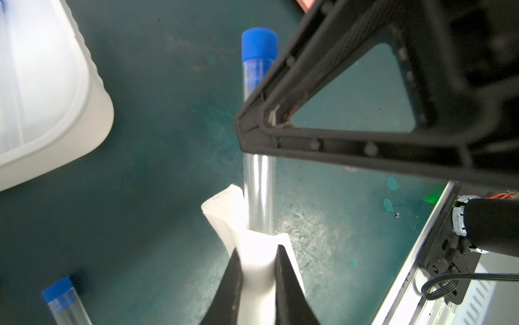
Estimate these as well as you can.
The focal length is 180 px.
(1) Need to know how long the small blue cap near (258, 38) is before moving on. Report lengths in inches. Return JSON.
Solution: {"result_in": 0.6}
